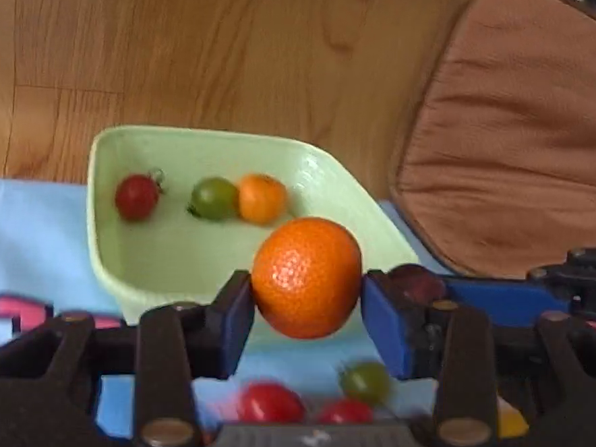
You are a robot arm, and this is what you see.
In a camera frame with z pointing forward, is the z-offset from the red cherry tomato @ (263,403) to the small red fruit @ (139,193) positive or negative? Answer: positive
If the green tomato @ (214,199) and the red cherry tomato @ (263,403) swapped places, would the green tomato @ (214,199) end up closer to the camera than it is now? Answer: yes
